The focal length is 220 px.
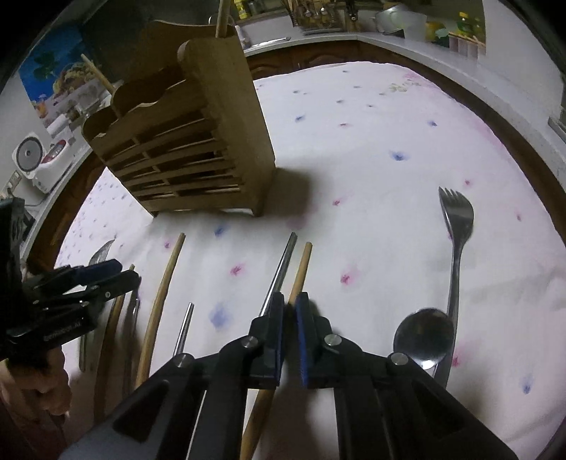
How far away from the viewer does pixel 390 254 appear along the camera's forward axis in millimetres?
128

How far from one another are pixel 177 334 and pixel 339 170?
7.25 inches

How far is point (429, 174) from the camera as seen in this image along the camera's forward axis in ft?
0.505

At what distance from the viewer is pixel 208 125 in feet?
0.351

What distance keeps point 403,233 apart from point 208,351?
5.89 inches

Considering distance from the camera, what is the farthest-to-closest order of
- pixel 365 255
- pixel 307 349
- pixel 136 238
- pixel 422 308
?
pixel 136 238 → pixel 365 255 → pixel 422 308 → pixel 307 349

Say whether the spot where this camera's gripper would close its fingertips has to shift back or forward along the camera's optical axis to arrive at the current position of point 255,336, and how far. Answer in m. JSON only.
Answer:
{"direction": "back", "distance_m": 0.050}

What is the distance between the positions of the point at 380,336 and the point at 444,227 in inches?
3.54

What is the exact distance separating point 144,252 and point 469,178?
0.318 m

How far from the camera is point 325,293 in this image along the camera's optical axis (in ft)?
0.412

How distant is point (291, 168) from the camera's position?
0.194m

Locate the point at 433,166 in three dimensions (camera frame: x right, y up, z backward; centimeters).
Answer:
(13.3, 7.0, -15.8)

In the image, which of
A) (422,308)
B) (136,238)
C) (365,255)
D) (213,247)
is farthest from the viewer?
(136,238)

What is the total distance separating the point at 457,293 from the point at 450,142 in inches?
6.85

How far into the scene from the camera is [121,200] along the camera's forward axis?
0.862 feet

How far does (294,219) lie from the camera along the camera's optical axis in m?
0.161

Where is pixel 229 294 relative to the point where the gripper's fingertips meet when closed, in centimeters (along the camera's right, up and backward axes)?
(-4.0, 0.2, -1.1)

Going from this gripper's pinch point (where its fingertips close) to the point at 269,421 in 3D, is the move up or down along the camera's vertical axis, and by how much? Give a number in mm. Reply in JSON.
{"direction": "down", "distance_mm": 62}

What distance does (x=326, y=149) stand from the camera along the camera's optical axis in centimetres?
20.0

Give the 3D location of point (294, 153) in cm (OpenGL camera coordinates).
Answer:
(0.7, 9.0, -20.7)

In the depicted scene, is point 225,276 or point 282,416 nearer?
point 282,416

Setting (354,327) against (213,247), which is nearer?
(354,327)

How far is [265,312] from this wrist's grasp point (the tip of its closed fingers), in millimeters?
15

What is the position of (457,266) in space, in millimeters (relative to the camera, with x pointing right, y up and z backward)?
(111, -16, -109)

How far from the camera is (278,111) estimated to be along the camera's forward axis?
0.905 ft

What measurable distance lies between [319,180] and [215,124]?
0.099 metres
